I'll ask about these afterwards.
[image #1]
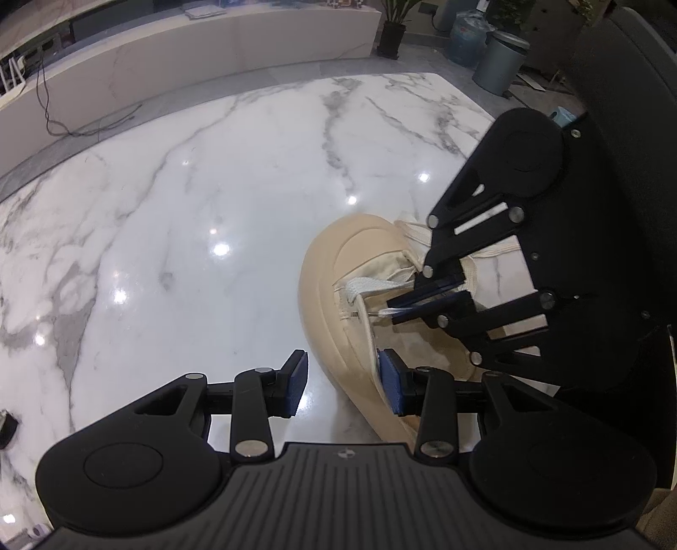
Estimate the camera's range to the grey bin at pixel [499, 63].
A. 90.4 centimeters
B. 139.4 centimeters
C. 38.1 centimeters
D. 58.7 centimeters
B. 139.4 centimeters
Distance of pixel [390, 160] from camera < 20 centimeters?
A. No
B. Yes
A. No
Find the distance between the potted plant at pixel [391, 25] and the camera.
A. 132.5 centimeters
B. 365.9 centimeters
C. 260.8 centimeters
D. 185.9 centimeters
A. 132.5 centimeters
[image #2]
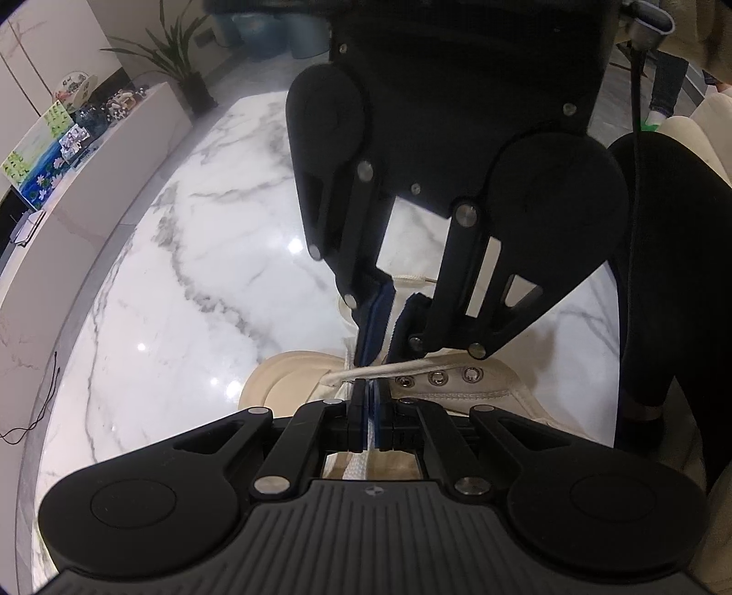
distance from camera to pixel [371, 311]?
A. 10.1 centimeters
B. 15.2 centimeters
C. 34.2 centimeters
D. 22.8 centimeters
B. 15.2 centimeters
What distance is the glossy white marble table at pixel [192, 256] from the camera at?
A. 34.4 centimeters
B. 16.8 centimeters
A. 34.4 centimeters
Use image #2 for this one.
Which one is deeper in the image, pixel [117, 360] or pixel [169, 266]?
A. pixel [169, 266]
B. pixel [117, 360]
A. pixel [169, 266]
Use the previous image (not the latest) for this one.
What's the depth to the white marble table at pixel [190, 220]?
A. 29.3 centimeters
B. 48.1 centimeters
A. 29.3 centimeters
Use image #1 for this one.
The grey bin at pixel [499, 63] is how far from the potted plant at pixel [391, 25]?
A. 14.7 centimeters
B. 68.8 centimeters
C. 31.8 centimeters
B. 68.8 centimeters
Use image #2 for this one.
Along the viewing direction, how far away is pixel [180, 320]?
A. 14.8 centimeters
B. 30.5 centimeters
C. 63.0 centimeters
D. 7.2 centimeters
B. 30.5 centimeters
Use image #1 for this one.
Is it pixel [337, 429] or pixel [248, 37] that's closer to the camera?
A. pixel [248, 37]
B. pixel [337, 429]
B. pixel [337, 429]
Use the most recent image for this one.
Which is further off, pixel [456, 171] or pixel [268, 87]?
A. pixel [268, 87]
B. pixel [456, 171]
A. pixel [268, 87]
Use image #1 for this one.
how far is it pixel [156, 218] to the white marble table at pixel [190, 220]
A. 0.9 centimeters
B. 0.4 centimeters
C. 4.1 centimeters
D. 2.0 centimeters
C. 4.1 centimeters
